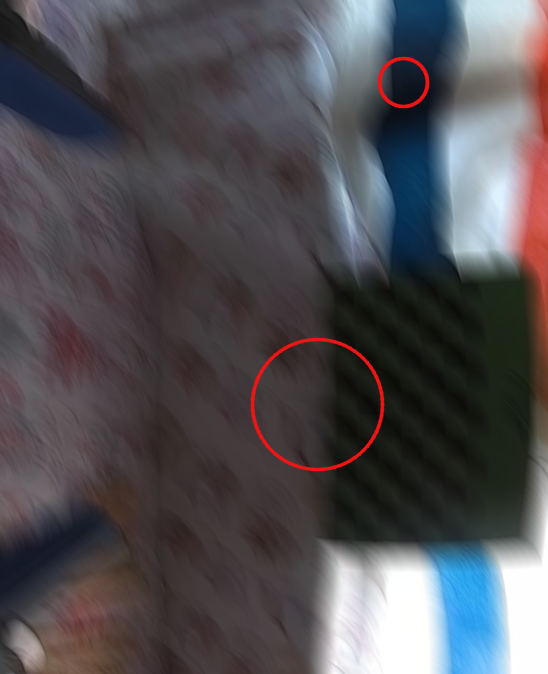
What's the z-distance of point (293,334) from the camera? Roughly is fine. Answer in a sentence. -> The distance from the camera to point (293,334) is 11 inches.
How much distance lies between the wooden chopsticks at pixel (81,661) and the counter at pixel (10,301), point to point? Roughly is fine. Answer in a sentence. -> Measured in 3D, the distance from the wooden chopsticks at pixel (81,661) to the counter at pixel (10,301) is 9 inches.
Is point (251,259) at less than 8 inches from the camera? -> No
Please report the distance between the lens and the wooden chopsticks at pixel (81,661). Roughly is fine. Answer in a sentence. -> From where the picture was taken, the wooden chopsticks at pixel (81,661) are about 8 inches away.
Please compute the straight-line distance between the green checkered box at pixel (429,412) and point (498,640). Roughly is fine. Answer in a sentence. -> distance from the green checkered box at pixel (429,412) to point (498,640) is roughly 12 inches
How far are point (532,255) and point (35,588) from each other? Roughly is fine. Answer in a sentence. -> Between point (532,255) and point (35,588), the distance is 14 inches.
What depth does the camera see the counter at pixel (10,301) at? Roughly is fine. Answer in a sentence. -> Seen from the camera, the counter at pixel (10,301) lies at a depth of 8 inches.
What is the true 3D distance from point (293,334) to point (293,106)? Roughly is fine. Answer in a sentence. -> The segment joining point (293,334) and point (293,106) has a length of 7 inches.
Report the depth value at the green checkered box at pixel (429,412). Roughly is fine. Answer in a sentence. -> The depth at the green checkered box at pixel (429,412) is 9 inches.
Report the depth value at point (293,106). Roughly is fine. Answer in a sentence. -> From where the picture was taken, point (293,106) is about 12 inches away.
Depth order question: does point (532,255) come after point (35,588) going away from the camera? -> Yes
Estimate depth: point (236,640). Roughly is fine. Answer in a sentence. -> The camera sees point (236,640) at a depth of 11 inches.
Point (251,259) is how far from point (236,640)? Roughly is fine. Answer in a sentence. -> distance from point (236,640) to point (251,259) is roughly 12 inches
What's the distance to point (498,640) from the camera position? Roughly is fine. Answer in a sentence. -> The camera sees point (498,640) at a depth of 12 inches.
